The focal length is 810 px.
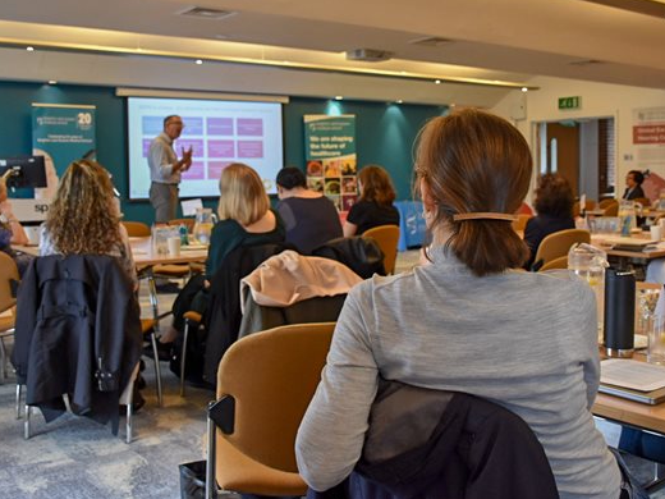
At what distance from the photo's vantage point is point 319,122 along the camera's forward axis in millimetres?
12610

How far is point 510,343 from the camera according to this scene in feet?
4.33

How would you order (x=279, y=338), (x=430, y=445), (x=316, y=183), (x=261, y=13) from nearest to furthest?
(x=430, y=445)
(x=279, y=338)
(x=261, y=13)
(x=316, y=183)

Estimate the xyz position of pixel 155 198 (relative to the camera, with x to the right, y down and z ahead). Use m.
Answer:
(-1.92, -0.55, 8.86)

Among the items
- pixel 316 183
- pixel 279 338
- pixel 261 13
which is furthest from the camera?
pixel 316 183

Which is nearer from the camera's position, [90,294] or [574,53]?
[90,294]

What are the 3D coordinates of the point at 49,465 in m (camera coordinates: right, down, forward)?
(-1.26, 0.96, 3.66)

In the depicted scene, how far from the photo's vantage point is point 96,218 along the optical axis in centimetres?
398

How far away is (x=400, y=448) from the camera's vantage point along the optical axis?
125 centimetres

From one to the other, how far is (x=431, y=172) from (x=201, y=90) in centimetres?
1027

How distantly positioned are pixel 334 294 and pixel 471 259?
2.23m

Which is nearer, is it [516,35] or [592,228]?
[592,228]

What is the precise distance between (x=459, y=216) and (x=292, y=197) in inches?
164

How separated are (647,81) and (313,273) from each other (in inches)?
363

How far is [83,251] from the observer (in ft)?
12.9

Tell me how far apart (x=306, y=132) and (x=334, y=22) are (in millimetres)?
5804

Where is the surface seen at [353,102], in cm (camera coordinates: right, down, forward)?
(35, -238, 1317)

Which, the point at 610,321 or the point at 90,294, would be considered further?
the point at 90,294

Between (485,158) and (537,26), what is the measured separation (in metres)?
7.31

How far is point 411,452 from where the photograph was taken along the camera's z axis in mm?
1239

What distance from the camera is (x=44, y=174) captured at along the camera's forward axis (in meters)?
8.69

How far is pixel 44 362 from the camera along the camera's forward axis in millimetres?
3815

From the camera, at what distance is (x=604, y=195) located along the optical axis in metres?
15.4
